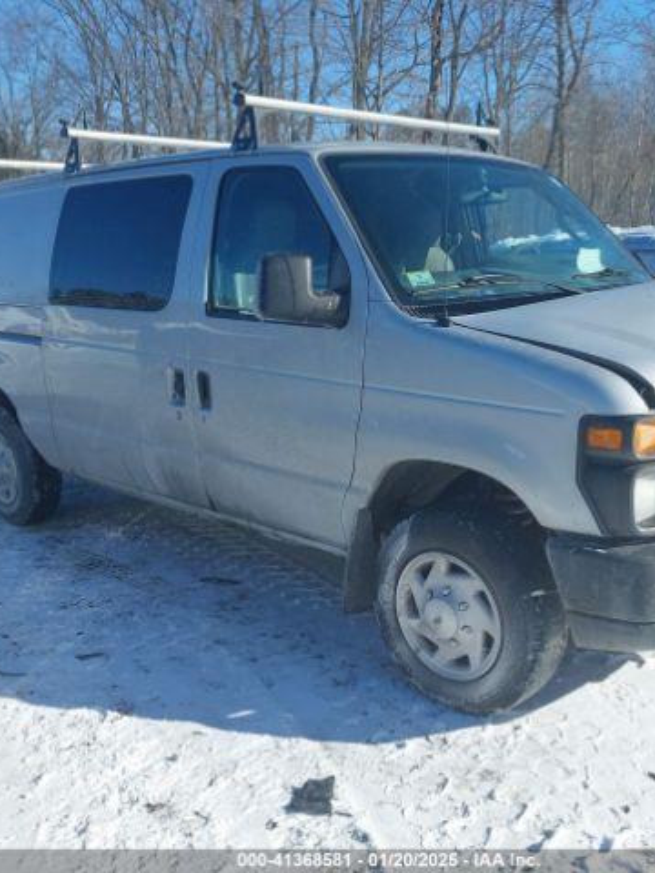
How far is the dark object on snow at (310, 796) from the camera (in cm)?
318.2
